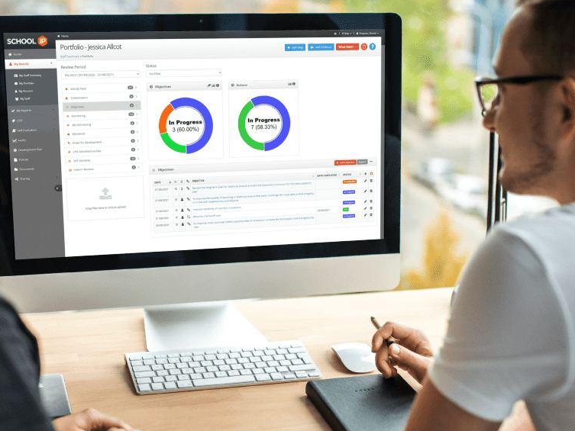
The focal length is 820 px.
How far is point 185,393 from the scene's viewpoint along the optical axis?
1.21m

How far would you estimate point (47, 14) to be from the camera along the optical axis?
49.4 inches

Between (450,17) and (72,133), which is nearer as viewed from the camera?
(72,133)

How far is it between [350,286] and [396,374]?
0.24 metres

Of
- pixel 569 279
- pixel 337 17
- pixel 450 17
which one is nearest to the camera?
pixel 569 279

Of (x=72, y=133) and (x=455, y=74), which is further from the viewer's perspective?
(x=455, y=74)

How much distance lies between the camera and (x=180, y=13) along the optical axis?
1.29m

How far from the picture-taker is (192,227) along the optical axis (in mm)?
1347

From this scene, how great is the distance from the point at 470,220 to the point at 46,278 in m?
2.03

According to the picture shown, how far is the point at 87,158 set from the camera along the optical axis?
1272 mm

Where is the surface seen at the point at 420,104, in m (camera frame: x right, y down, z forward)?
(0.47, -0.39, 2.94)

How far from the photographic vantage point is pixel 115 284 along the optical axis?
4.34 feet

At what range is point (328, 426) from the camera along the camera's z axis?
1125 mm

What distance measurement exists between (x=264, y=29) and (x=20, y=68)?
0.39 meters

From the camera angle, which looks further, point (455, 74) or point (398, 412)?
point (455, 74)

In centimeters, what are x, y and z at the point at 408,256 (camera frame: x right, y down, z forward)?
(42, 14, 289)

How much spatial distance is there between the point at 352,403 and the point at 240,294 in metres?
0.32

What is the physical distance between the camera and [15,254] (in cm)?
127

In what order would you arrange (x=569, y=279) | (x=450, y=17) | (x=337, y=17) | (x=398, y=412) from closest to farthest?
(x=569, y=279) < (x=398, y=412) < (x=337, y=17) < (x=450, y=17)

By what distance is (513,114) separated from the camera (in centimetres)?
104

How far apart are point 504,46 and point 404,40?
40 cm

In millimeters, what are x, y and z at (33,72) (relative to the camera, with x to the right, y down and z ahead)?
(-390, -222, 1234)

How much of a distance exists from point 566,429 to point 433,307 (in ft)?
2.32
